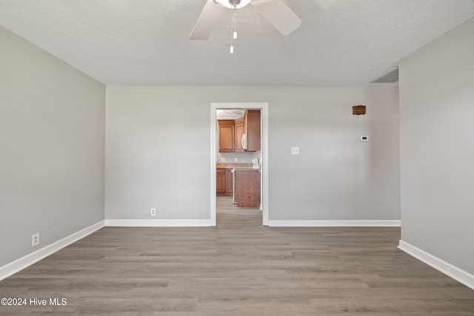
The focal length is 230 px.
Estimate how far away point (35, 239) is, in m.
2.553
